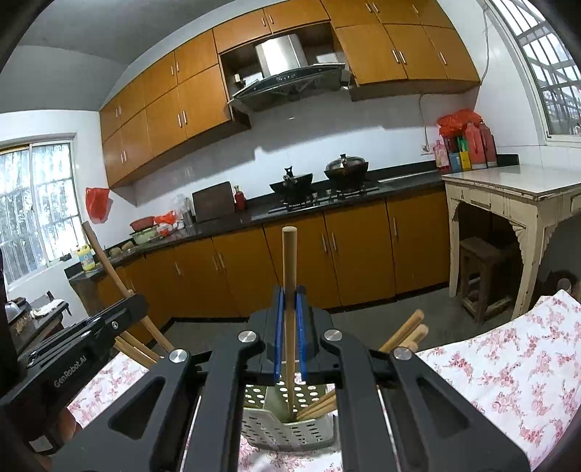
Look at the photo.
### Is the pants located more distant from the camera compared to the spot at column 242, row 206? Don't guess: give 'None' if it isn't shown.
None

### How far off is the spot at column 188, row 82 from the spot at column 380, row 196 in m? Just the number.
1.67

### From this vantage point, how far off is the perforated metal utensil holder in m? Just the number. Don't guess: give 'None' if it isn't shown.
0.17

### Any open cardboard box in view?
No

### The spot at column 355, row 200: less than 2 m from camera?
Yes

